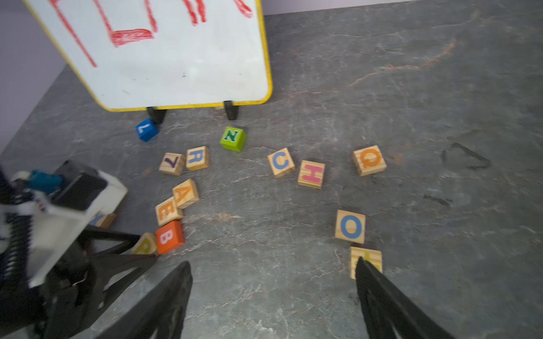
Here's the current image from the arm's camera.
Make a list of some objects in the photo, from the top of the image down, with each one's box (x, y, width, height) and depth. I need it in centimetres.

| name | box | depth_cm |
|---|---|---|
| whiteboard | [24, 0, 248, 111] | 28.5 |
| blue letter block | [136, 118, 22, 24] | 33.5 |
| green letter block | [220, 127, 26, 25] | 28.6 |
| wooden letter block | [354, 145, 33, 31] | 23.9 |
| wooden letter block | [186, 146, 24, 25] | 29.2 |
| wooden letter block | [268, 148, 28, 30] | 26.1 |
| wooden letter block | [159, 153, 27, 23] | 29.7 |
| wooden letter block | [298, 160, 27, 29] | 24.7 |
| wooden letter block | [173, 179, 26, 30] | 27.3 |
| wooden letter block | [155, 197, 28, 29] | 26.9 |
| wooden letter block | [335, 210, 31, 34] | 21.5 |
| wooden letter block | [156, 221, 29, 33] | 25.2 |

